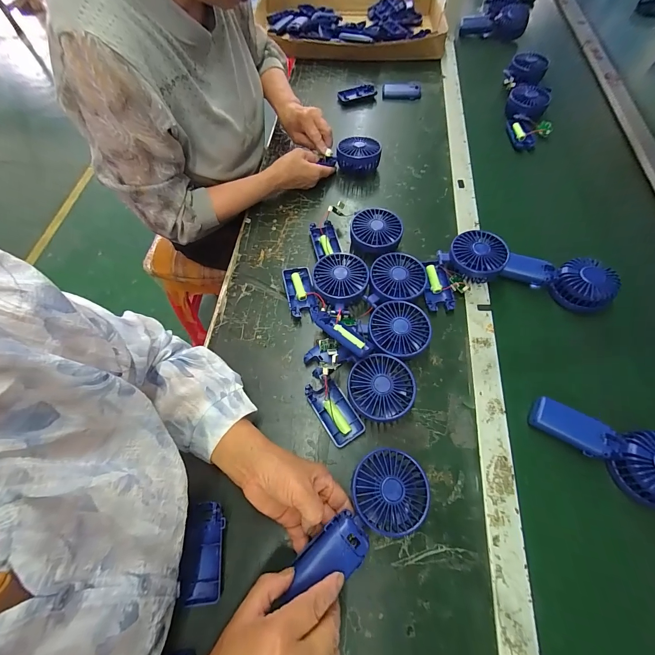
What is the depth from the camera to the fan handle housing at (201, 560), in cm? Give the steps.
Edges: (205, 501), (198, 605)
True size parallel to the image plane ≈ 11.9 cm
Size in the image = √((205 − 198)² + (605 − 501)²) = 104 px
Focal length ≈ 310 px
Depth = focal length × true size / size in the image = 310 × 11.9 / 104 = 35.5 cm
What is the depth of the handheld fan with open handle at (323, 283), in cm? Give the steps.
Edges: (286, 294), (369, 272)
True size parallel to the image plane ≈ 13.9 cm
Size in the image = √((369 − 286)² + (294 − 272)²) = 86 px
Depth = focal length × true size / size in the image = 310 × 13.9 / 86 = 50.1 cm
